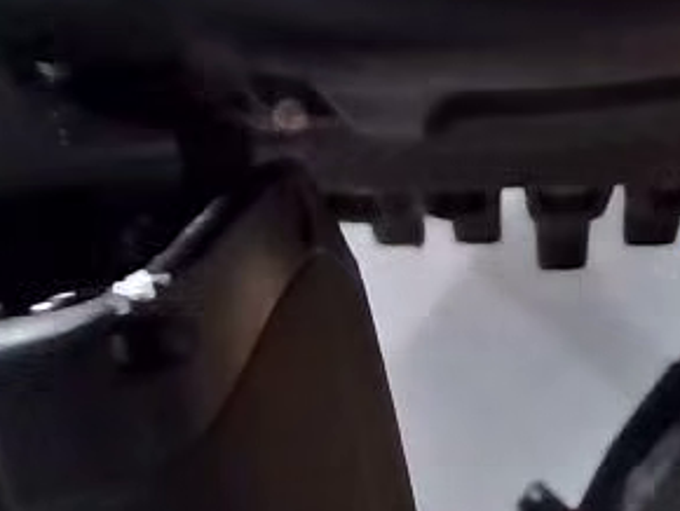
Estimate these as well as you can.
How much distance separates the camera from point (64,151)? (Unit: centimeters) 6.7
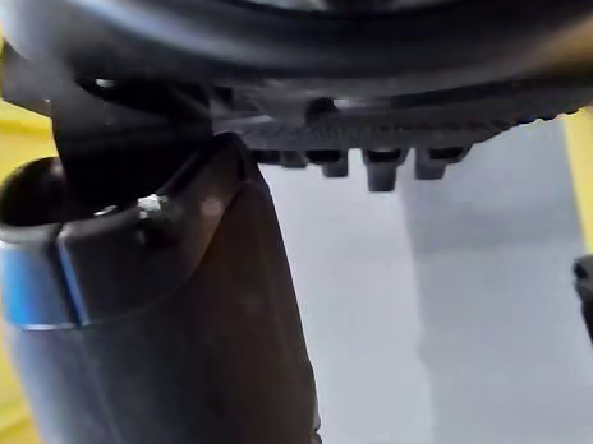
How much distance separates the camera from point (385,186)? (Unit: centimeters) 12.1
